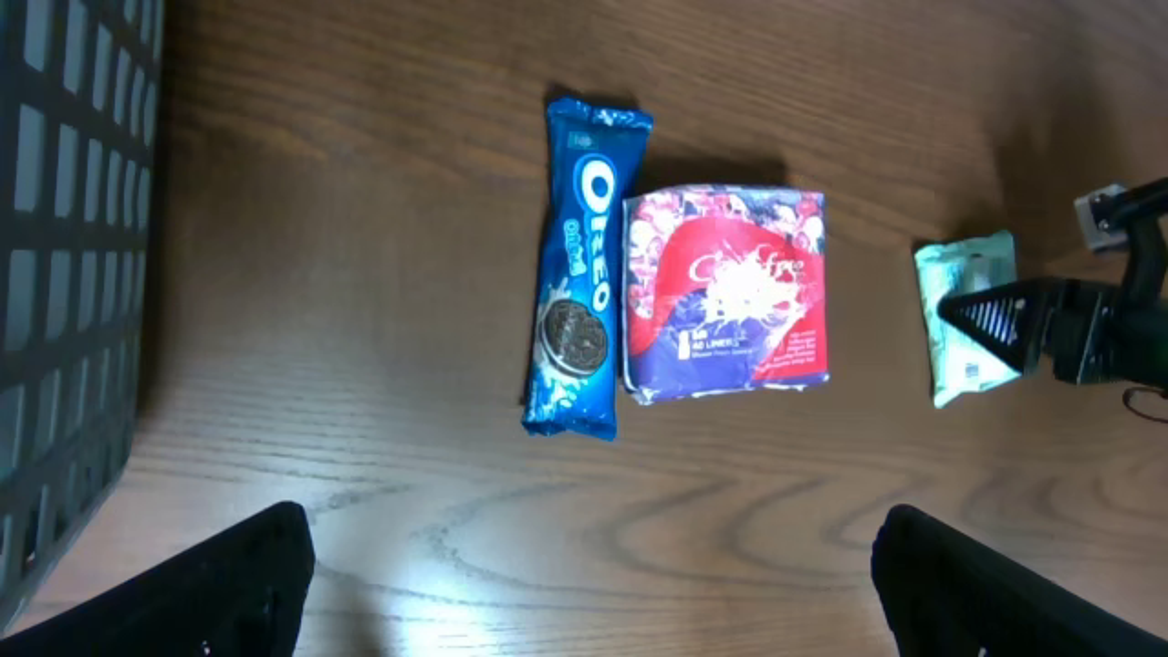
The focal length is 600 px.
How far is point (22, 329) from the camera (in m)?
0.17
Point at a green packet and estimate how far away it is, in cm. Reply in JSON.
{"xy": [962, 267], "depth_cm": 45.2}
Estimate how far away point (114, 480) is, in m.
0.27
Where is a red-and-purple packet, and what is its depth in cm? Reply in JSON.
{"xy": [723, 243], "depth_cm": 33.7}
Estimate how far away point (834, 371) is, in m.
0.45
